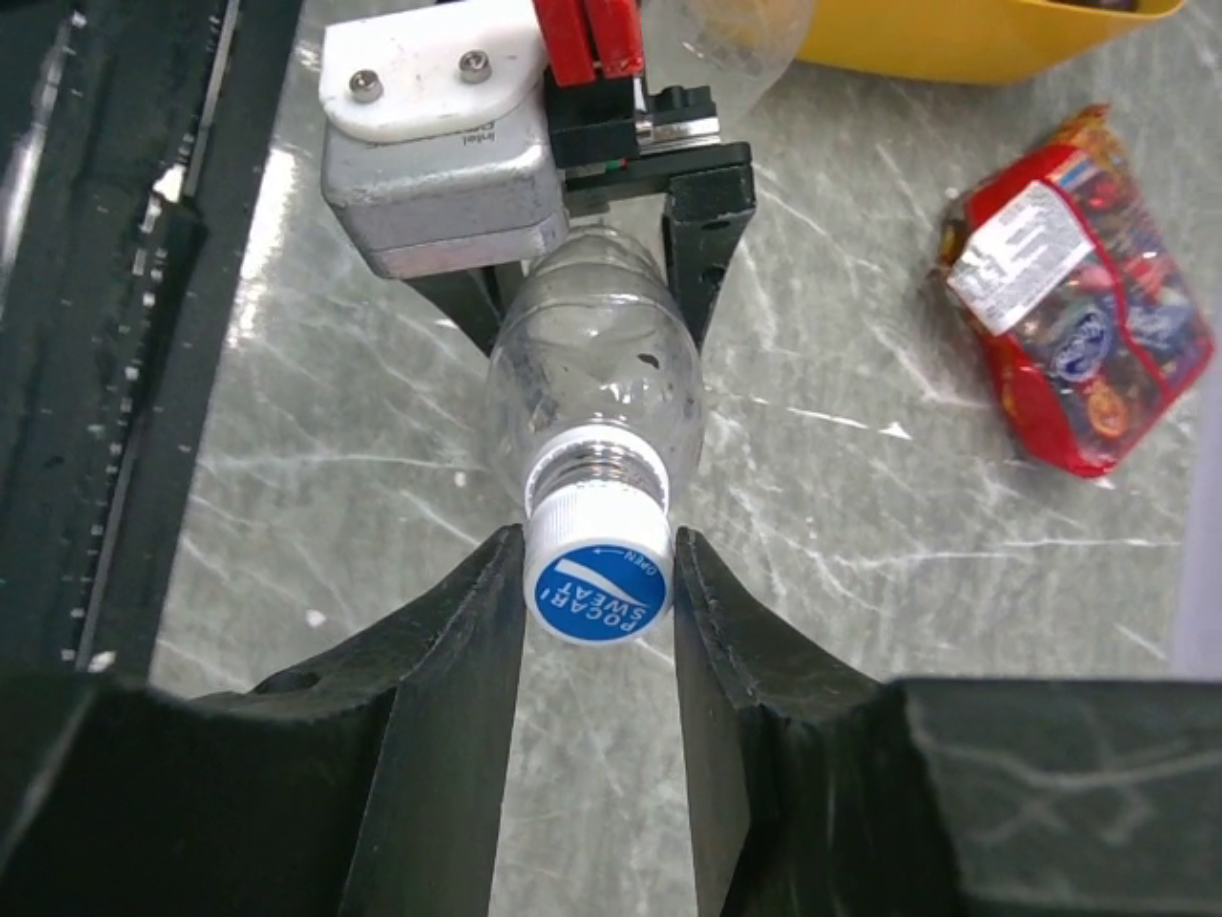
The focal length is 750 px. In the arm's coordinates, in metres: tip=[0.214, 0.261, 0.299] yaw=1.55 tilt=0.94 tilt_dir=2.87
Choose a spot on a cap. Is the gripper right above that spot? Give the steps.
Cap: pixel (600, 549)
Where the gripper would land: (598, 547)
Offset right in the picture ~ -0.005 m
Offset up in the picture ~ 0.001 m
Picture right, in the arm's axes = (cos(yaw), sin(yaw)) = (cos(1.55), sin(1.55)) = (0.021, 1.000)
Picture up, in the arm's axes = (-sin(yaw), cos(yaw)) = (-1.000, 0.021)
Move = offset right * picture right + offset up * picture up = -0.005 * (0.021, 1.000) + 0.001 * (-1.000, 0.021) = (-0.001, -0.005) m
Goal = tip + move = (0.214, 0.261) + (-0.001, -0.005) = (0.213, 0.256) m
Length of the move = sqrt((-0.001)**2 + (-0.005)**2) = 0.005 m
Lined up (within 0.02 m)? 0.005 < 0.02, so yes
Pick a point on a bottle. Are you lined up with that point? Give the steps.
Bottle: pixel (596, 386)
Where the gripper would land: (598, 547)
Offset right in the picture ~ 0.005 m
Offset up in the picture ~ 0.034 m
Picture right, in the arm's axes = (cos(yaw), sin(yaw)) = (cos(1.55), sin(1.55)) = (0.021, 1.000)
Picture up, in the arm's axes = (-sin(yaw), cos(yaw)) = (-1.000, 0.021)
Move = offset right * picture right + offset up * picture up = 0.005 * (0.021, 1.000) + 0.034 * (-1.000, 0.021) = (-0.034, 0.006) m
Goal = tip + move = (0.214, 0.261) + (-0.034, 0.006) = (0.180, 0.267) m
Length of the move = sqrt((-0.034)**2 + 0.006**2) = 0.035 m
Lined up (within 0.02 m)? 0.035 >= 0.02, so no
